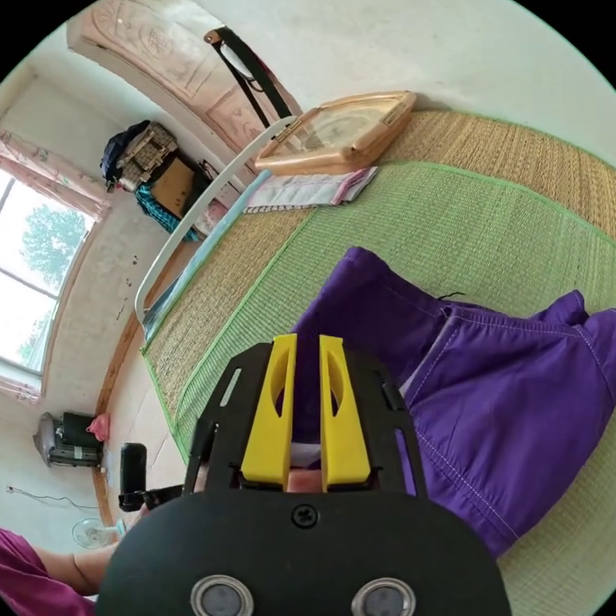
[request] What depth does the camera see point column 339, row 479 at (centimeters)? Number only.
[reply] 5.3
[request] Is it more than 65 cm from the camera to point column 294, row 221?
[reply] no
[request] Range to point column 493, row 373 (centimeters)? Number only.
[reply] 16.7
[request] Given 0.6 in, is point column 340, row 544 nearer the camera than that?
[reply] no
